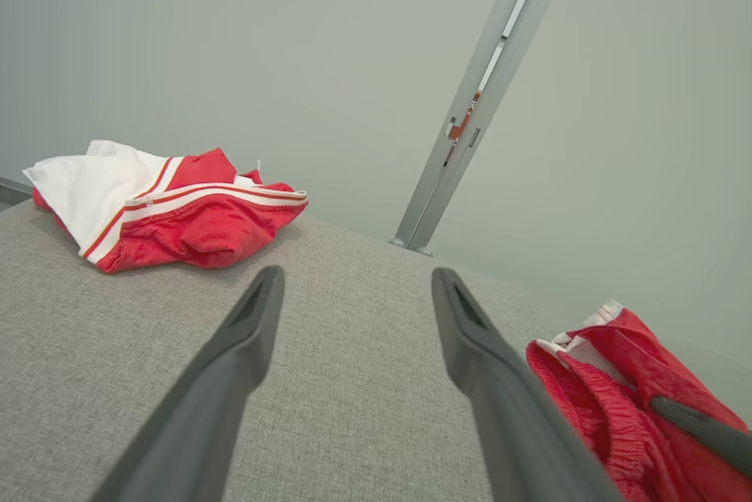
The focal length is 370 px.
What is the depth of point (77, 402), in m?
0.191
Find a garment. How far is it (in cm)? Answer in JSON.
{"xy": [149, 209], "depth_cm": 28.1}
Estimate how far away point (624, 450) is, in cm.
21.3
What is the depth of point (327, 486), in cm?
19.4
